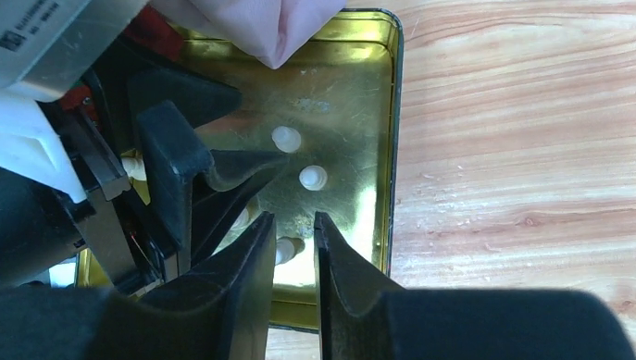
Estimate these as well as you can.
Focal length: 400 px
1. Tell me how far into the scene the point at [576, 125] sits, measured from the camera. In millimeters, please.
241 mm
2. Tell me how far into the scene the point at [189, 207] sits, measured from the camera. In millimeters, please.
115 mm
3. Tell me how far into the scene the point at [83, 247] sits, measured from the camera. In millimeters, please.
128 mm
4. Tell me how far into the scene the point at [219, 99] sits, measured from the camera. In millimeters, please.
205 mm
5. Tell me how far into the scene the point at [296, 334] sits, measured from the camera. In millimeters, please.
256 mm
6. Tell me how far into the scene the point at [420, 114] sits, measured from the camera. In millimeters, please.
251 mm
